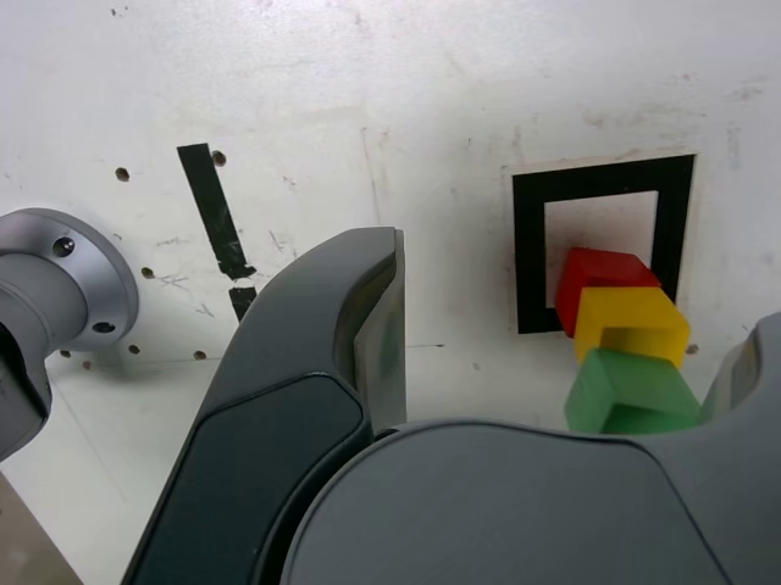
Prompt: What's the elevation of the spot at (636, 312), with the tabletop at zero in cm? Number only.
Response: 7.2

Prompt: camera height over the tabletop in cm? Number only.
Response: 27.1

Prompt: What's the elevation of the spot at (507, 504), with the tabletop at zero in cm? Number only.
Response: 23.3

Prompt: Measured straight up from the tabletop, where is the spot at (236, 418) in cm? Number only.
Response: 21.9

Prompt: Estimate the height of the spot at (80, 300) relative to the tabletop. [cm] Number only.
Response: 1.8

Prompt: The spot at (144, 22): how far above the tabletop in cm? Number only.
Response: 0.0

